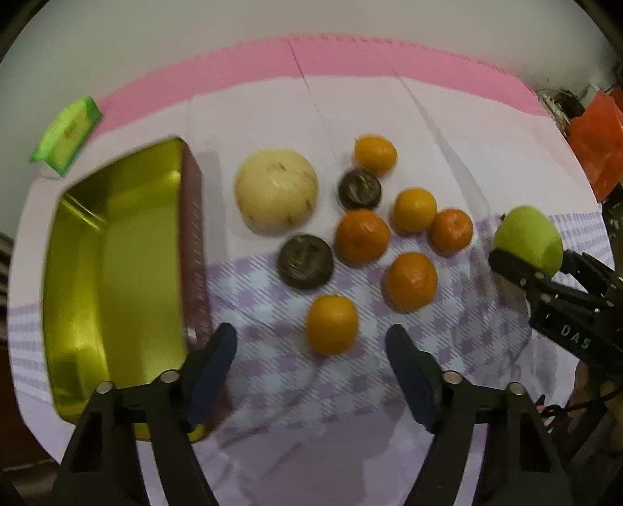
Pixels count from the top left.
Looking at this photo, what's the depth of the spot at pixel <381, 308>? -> 182 millimeters
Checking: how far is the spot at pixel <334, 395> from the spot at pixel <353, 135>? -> 247 millimeters
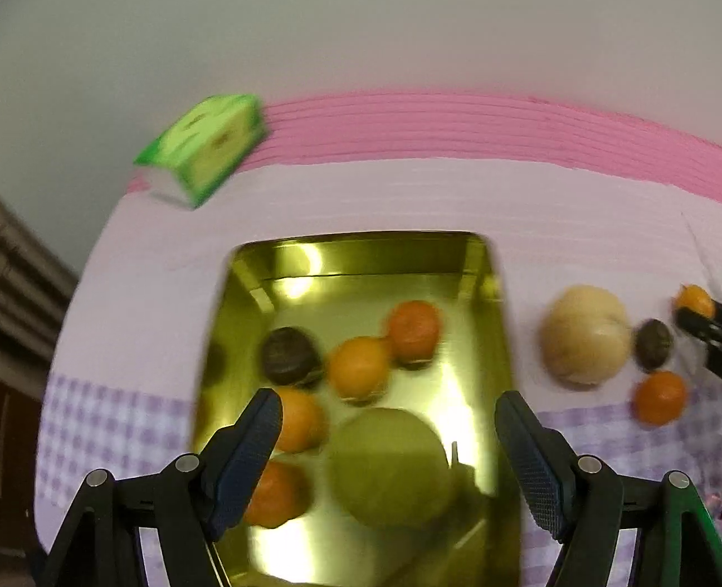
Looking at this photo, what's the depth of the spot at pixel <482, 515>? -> 158 millimeters
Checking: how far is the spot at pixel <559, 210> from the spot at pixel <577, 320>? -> 138 millimeters
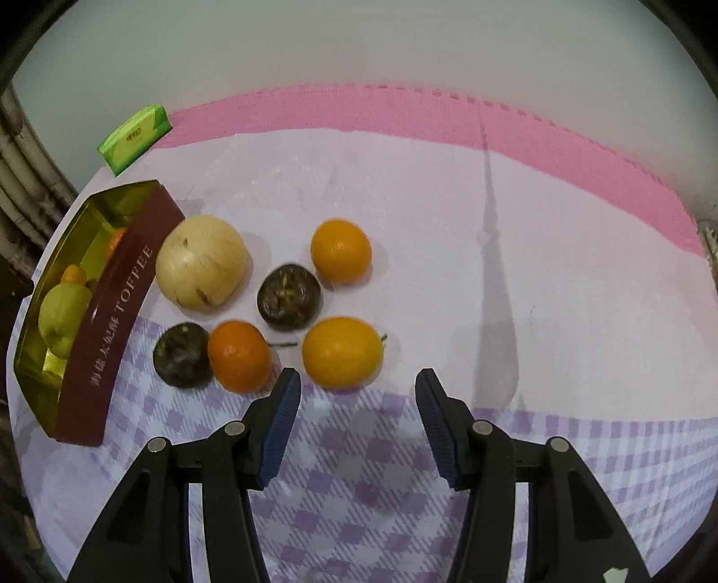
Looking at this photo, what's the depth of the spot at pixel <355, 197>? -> 210 millimeters
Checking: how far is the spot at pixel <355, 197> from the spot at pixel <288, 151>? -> 106 millimeters
